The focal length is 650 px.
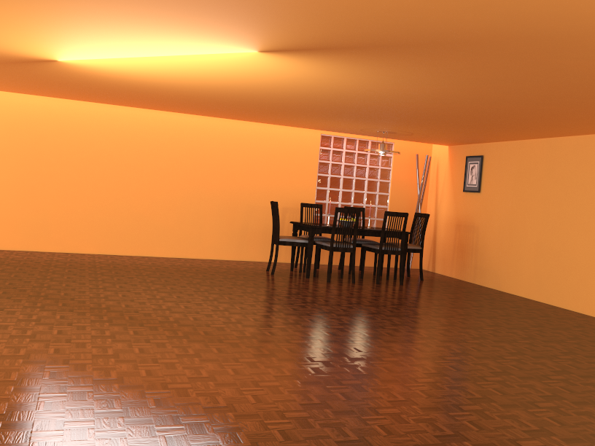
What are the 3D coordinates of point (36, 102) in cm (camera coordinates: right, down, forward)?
(-294, -136, 737)

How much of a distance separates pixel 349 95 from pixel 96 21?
2201 millimetres

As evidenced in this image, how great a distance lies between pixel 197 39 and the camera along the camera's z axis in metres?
3.59

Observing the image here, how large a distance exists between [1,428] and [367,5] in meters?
2.12

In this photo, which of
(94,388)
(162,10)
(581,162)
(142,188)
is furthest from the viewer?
(142,188)

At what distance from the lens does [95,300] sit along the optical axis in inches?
190

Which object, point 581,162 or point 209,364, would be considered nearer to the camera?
point 209,364

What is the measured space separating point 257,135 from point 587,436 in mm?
6090

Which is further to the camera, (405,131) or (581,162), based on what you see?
(405,131)

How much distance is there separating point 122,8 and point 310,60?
1211 millimetres

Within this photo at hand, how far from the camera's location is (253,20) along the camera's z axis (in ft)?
10.0

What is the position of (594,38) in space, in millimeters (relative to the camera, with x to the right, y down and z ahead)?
(1328, -826, 2818)

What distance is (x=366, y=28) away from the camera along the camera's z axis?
302 centimetres

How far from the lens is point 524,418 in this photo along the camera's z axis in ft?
9.36

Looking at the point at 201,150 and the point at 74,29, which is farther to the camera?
the point at 201,150

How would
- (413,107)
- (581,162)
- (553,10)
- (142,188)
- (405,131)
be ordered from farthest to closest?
(142,188)
(405,131)
(581,162)
(413,107)
(553,10)

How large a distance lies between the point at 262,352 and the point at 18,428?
155 cm

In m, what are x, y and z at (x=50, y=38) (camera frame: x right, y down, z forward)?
(-1.48, -1.11, 3.92)

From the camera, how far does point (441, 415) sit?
2.81 m

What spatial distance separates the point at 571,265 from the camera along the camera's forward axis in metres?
6.25

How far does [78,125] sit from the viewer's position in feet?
24.7

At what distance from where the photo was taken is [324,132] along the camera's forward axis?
845 cm

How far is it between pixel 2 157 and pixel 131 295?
10.5 ft
